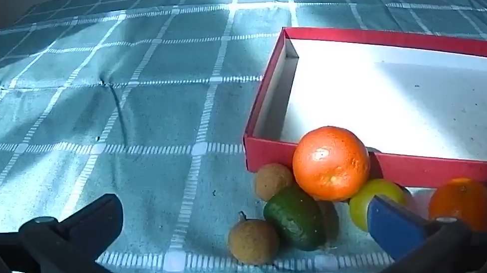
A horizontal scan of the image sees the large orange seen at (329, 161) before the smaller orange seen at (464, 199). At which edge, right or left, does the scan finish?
right
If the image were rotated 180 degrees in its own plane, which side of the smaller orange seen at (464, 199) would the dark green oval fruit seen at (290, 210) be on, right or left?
right
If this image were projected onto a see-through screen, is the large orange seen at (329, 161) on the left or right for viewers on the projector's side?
right
